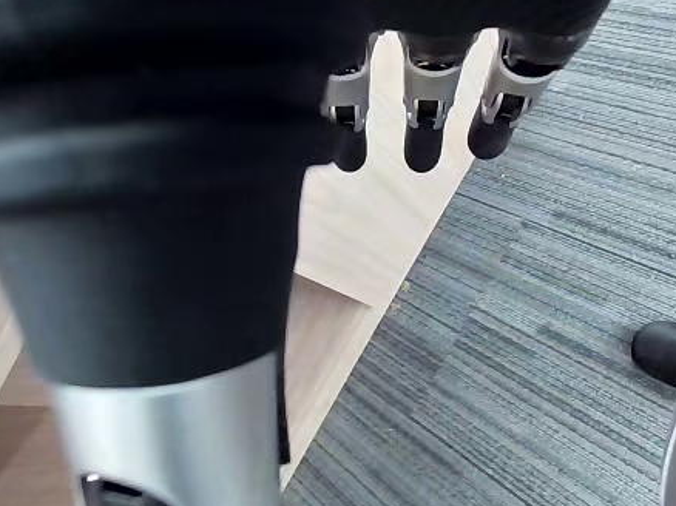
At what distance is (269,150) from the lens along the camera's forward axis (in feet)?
0.174

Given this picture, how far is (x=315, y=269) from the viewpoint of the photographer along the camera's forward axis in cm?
53.3

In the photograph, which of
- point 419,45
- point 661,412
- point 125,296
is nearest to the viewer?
point 125,296

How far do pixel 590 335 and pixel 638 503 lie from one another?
187 mm

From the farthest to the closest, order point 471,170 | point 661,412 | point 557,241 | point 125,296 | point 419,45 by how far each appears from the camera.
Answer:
1. point 471,170
2. point 557,241
3. point 661,412
4. point 419,45
5. point 125,296

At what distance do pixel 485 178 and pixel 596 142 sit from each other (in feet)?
0.495

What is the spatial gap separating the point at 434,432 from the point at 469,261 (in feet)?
0.806

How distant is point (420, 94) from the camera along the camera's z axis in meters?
0.159

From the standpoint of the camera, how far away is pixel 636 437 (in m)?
0.500

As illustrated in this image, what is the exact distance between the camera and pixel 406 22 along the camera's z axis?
0.079 meters

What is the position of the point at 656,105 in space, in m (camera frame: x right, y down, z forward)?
(0.407, -0.188, 0.589)

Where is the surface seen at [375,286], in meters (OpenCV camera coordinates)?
(0.054, 0.048, 0.659)

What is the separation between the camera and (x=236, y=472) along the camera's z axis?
62mm

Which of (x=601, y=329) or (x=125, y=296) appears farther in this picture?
(x=601, y=329)

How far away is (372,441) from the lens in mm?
666

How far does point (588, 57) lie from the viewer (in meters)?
0.660

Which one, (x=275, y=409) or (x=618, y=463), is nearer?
(x=275, y=409)

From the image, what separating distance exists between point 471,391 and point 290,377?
262 mm

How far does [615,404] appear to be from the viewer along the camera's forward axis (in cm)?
52.1

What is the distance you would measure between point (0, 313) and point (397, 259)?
469 mm

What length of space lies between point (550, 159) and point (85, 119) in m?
0.691

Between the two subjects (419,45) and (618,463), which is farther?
(618,463)

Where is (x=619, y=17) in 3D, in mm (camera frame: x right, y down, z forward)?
(394, -329, 650)
